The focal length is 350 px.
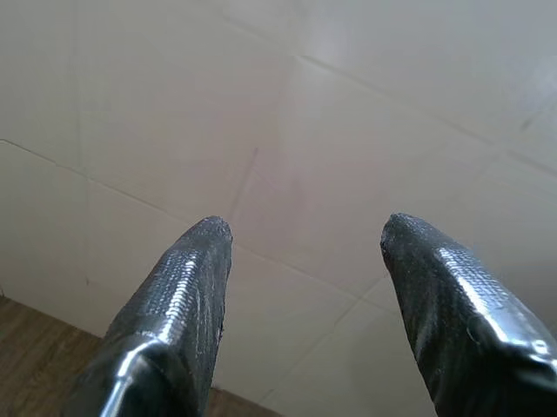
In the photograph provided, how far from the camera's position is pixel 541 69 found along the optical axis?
26.1 cm

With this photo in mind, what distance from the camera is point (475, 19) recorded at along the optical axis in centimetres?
25.2

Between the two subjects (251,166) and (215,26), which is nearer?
(215,26)

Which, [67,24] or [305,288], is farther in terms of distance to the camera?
[305,288]

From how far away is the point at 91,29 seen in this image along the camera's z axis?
12.98 inches

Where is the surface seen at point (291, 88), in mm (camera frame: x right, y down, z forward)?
(12, -104, 315)

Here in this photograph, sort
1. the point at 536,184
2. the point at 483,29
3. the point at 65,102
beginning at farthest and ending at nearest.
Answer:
the point at 65,102 > the point at 536,184 > the point at 483,29

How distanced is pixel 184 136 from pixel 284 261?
0.641 feet

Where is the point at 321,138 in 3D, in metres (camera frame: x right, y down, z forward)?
(0.041, -0.063, 0.337)

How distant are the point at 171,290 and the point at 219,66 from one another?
0.29 meters

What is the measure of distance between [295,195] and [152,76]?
0.610 feet

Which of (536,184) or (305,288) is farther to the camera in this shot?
(305,288)

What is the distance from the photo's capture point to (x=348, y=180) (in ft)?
1.17

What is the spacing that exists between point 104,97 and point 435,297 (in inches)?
15.56

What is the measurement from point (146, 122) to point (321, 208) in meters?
0.21

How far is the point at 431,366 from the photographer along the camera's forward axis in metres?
0.07

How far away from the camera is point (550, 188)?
31.2 cm

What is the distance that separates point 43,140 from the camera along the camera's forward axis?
433 millimetres

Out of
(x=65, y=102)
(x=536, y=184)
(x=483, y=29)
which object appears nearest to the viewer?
(x=483, y=29)

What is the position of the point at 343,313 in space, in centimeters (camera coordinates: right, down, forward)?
(8.9, 14.9, 48.2)

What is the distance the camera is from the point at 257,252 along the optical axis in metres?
0.45

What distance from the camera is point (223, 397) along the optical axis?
2.457ft
